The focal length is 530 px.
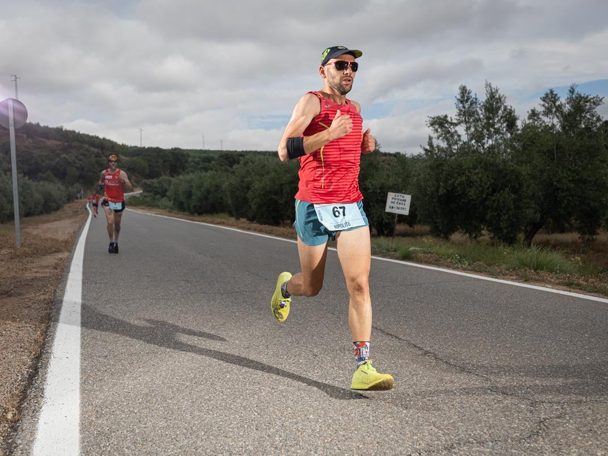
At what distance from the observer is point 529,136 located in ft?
86.1

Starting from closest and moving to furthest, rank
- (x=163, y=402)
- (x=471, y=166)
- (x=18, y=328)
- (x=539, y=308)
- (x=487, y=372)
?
1. (x=163, y=402)
2. (x=487, y=372)
3. (x=18, y=328)
4. (x=539, y=308)
5. (x=471, y=166)

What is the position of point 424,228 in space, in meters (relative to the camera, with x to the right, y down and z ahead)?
(8.20, 0.06, 35.99)

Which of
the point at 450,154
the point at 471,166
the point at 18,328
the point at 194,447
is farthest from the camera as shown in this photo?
the point at 450,154

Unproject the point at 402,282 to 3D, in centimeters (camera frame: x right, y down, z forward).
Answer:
(141, 78, 752)

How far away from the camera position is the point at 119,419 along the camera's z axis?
2794 mm

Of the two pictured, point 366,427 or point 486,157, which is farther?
point 486,157

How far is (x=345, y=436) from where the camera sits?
102 inches

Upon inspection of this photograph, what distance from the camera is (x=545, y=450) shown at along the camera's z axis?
96.3 inches

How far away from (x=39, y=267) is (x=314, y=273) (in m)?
7.49

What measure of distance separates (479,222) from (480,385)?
21.5 meters

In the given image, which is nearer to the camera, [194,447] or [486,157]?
[194,447]

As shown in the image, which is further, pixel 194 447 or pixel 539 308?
pixel 539 308

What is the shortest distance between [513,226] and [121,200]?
17.6 m

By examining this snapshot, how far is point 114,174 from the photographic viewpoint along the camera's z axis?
11.2 m

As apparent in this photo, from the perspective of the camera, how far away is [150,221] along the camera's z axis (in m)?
28.2

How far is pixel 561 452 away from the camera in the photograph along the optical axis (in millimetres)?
2427

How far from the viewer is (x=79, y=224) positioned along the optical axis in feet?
94.1

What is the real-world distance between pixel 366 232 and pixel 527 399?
1376 mm

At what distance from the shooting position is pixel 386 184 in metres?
30.5

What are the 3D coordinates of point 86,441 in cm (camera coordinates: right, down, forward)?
(-106, 104, 255)

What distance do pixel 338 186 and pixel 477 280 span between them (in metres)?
4.95

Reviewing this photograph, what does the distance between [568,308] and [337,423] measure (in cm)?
400
